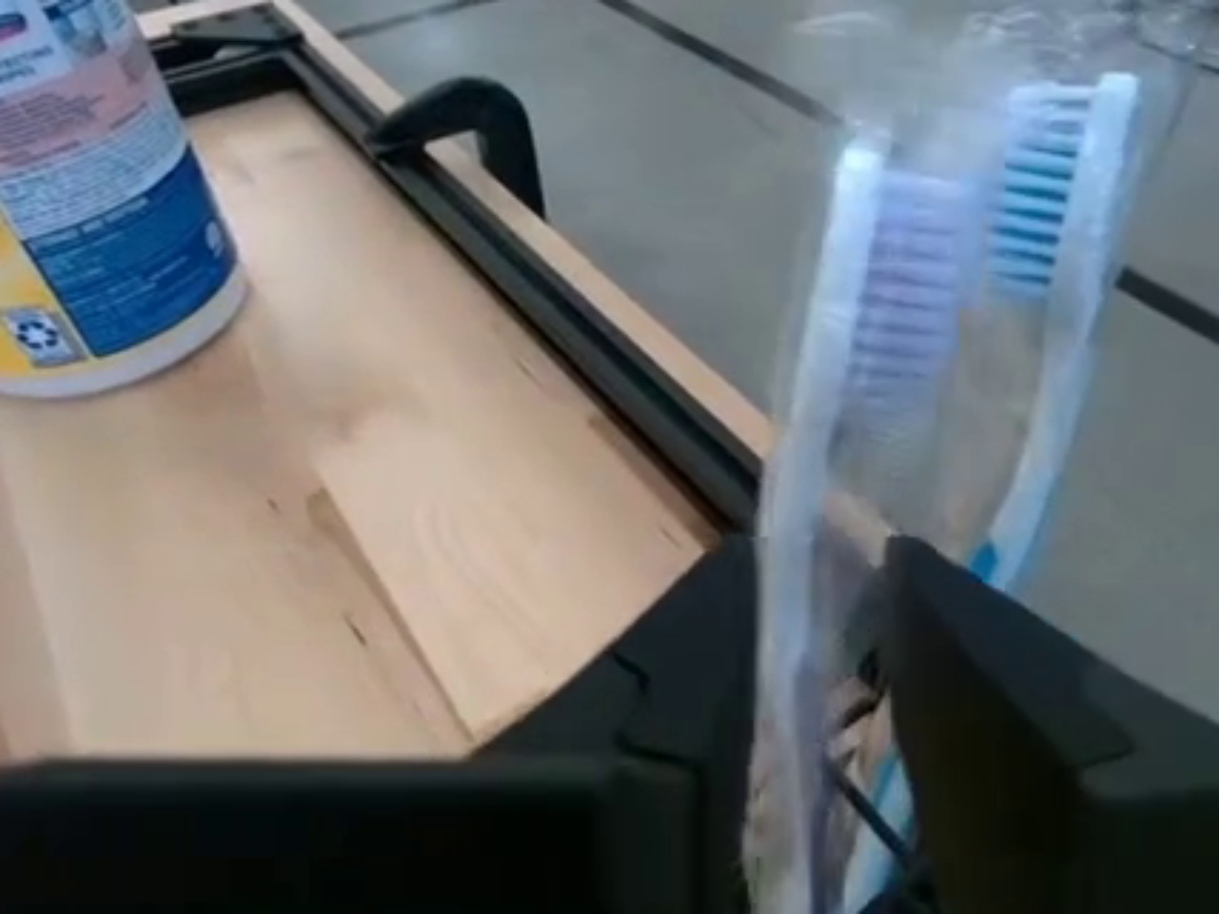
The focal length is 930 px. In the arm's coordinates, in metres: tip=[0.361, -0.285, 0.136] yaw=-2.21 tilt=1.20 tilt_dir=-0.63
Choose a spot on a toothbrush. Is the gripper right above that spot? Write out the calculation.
Toothbrush: at (1057, 212)
Spot straight below the gripper: below the picture
Error right in the picture ≈ 0.029 m
Error up in the picture ≈ 0.030 m
Picture right, in the arm's axes = (cos(yaw), sin(yaw)) = (cos(-2.21), sin(-2.21)) = (-0.597, -0.803)
Picture up, in the arm's axes = (-sin(yaw), cos(yaw)) = (0.803, -0.597)
Move = error right × picture right + error up × picture up = 0.029 × (-0.597, -0.803) + 0.030 × (0.803, -0.597) = (0.007, -0.041) m
New position = tip + move = (0.361, -0.285) + (0.007, -0.041) = (0.368, -0.326) m
Length of the move = √(0.007² + (-0.041)²) = 0.042 m
Lined up (within 0.02 m)? 0.042 ≥ 0.02, so no
